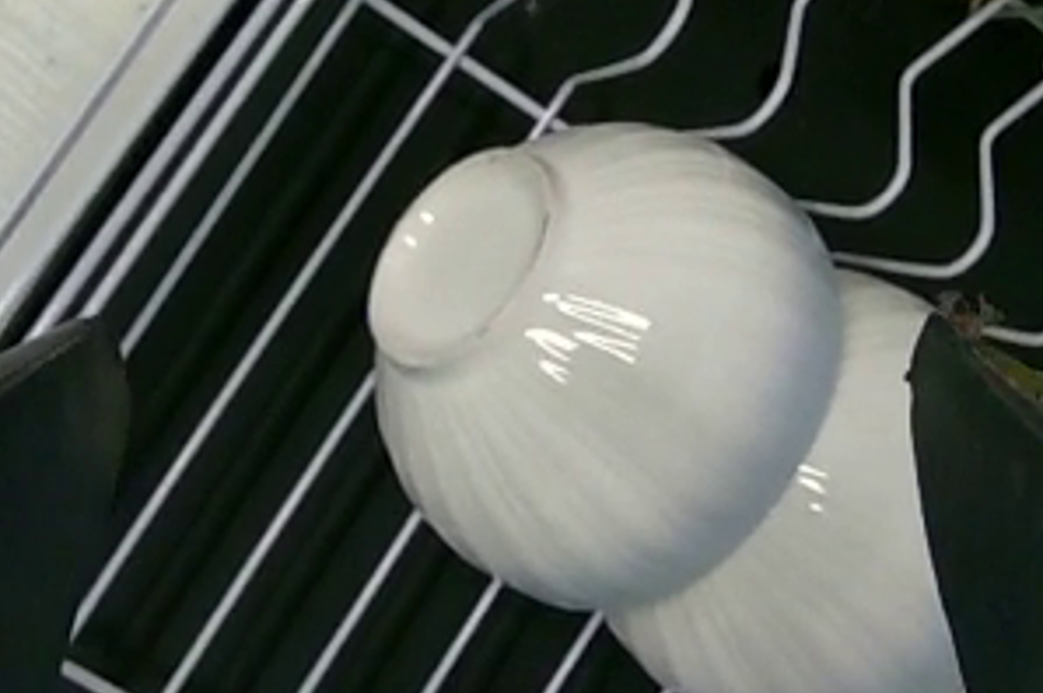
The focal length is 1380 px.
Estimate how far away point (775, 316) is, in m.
0.293
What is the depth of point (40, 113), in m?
0.411
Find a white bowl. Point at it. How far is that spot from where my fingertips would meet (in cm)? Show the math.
Where the fingertips would meet: pixel (510, 356), depth ≈ 14.9 cm
White bowl: pixel (607, 316), depth ≈ 28.6 cm
Ahead = object depth - fingertip depth = 28.6 - 14.9 = 13.7 cm
Right of the fingertips ≈ 1.5 cm
Down from the fingertips ≈ 0.9 cm
Distance = sqrt(ahead^2 + right^2 + down^2) = sqrt(13.7^2 + 1.5^2 + 0.9^2) = 13.8 cm
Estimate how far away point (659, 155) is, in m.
0.311
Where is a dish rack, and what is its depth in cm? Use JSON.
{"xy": [348, 656], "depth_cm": 37.0}
